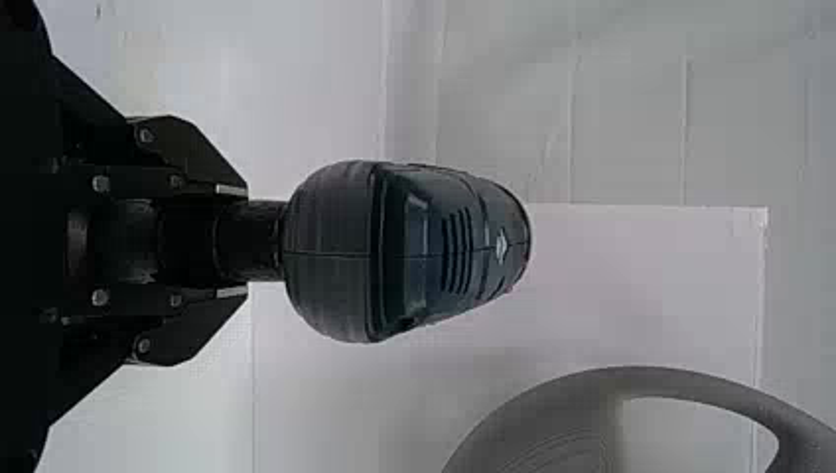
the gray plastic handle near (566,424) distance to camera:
23.8 cm.
